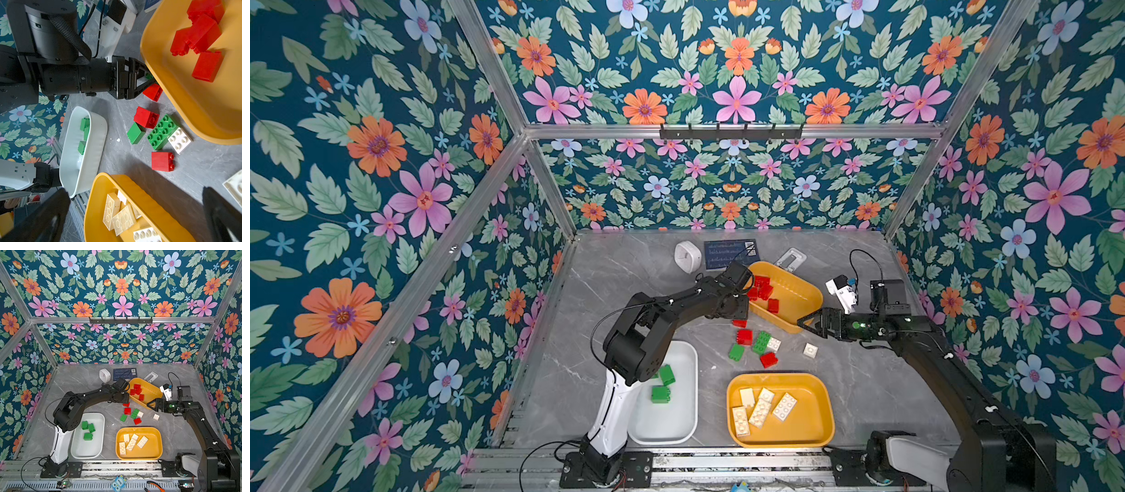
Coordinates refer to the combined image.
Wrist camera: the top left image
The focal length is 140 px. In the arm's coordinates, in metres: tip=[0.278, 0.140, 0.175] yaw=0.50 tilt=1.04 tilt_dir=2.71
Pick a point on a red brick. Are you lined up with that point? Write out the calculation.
Red brick: at (152, 92)
Where the gripper would land if lowered straight down: (209, 175)
Gap right in the picture ≈ -0.082 m
Gap up in the picture ≈ 0.153 m
Picture right, in the arm's axes = (cos(yaw), sin(yaw)) = (cos(0.50), sin(0.50)) = (0.878, 0.479)
Picture up, in the arm's axes = (-sin(yaw), cos(yaw)) = (-0.479, 0.878)
Move = gap right × picture right + gap up × picture up = -0.082 × (0.878, 0.479) + 0.153 × (-0.479, 0.878) = (-0.145, 0.095) m
New position = tip + move = (0.278, 0.140) + (-0.145, 0.095) = (0.133, 0.235) m
Distance to move = √((-0.145)² + 0.095²) = 0.173 m
Lined up (within 0.02 m)? 0.173 ≥ 0.02, so no
